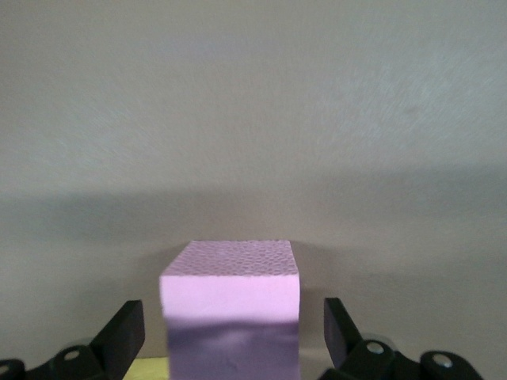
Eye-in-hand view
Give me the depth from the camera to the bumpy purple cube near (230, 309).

About 12.6 centimetres.

